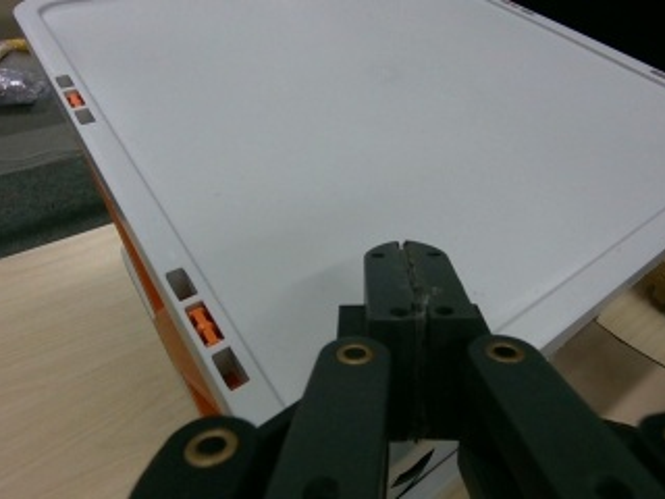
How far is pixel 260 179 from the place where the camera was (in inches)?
5.35

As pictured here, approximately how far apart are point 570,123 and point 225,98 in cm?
13.5

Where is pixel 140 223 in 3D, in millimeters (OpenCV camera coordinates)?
(-44, -6, 107)

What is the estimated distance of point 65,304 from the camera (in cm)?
30.8

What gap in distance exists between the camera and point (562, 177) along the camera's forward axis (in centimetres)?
14.9

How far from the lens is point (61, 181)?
4.302 feet

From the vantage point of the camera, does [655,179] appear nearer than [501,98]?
Yes

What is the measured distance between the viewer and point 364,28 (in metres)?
0.218

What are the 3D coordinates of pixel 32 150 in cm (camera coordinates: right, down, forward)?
(-88.9, -29.4, 140.0)

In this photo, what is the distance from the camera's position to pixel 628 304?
1.082 feet

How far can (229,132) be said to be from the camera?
0.160 meters

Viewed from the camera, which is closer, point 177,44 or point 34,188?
point 177,44

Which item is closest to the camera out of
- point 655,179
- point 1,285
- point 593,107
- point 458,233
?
point 458,233

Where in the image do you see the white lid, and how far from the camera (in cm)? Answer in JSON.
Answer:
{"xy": [393, 134], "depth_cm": 16.3}

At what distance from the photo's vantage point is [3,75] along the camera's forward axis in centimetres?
160.1

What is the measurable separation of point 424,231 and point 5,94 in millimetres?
1859

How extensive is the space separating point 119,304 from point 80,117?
0.601ft

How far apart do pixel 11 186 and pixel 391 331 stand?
1.512 m
